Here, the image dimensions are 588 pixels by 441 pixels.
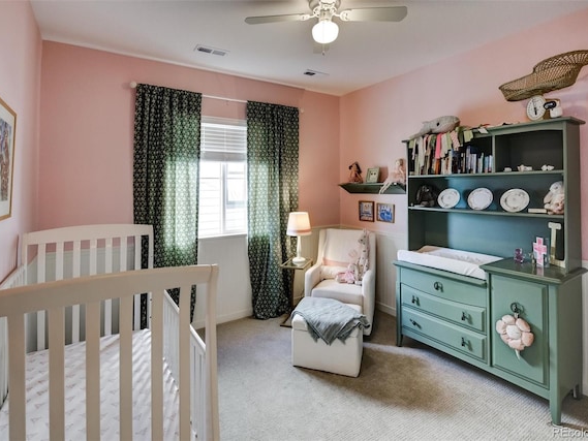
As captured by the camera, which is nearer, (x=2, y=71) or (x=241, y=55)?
(x=2, y=71)

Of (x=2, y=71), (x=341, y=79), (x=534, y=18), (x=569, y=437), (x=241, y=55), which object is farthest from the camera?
(x=341, y=79)

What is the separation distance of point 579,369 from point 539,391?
1.40 feet

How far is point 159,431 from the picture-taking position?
3.38ft

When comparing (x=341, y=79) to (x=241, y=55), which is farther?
(x=341, y=79)

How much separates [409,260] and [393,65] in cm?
186

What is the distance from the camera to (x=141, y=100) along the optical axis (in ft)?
9.48

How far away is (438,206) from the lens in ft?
9.90

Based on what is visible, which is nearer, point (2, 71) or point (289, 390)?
point (2, 71)

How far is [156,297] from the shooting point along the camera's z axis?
102 cm

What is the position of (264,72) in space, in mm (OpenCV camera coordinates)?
(-305, -1495, 3385)

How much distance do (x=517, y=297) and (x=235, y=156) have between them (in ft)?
8.82

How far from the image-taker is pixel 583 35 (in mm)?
2258

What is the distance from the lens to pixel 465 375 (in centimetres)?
250

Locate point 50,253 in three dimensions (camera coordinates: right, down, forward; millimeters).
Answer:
(-1902, 257, 2581)

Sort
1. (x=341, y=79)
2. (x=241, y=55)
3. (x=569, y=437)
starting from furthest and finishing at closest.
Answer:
(x=341, y=79)
(x=241, y=55)
(x=569, y=437)

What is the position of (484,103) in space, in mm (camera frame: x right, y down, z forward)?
(1585, -975, 2827)

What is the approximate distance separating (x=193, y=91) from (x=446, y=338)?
309 cm

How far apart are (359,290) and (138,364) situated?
200 cm

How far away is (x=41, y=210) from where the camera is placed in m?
2.59

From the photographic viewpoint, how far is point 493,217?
276 centimetres

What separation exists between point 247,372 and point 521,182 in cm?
252

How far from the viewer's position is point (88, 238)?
232 cm
